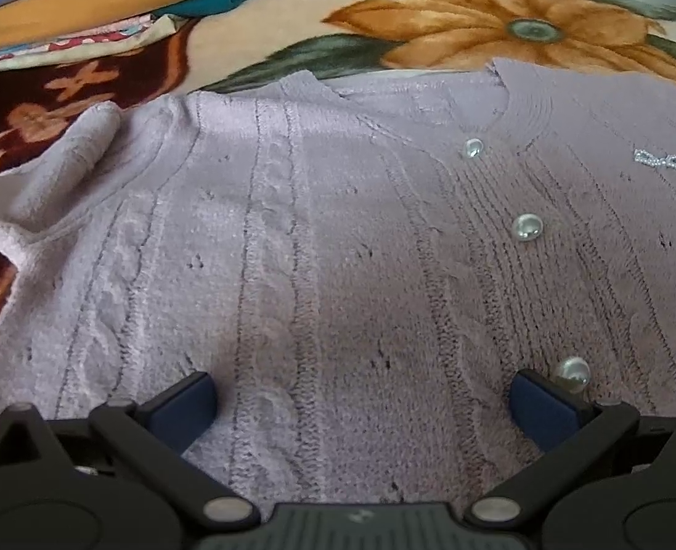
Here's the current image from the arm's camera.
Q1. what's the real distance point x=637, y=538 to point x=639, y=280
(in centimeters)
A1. 14.7 cm

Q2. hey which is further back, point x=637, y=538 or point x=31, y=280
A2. Point x=31, y=280

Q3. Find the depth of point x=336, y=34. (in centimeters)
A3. 49.8 cm

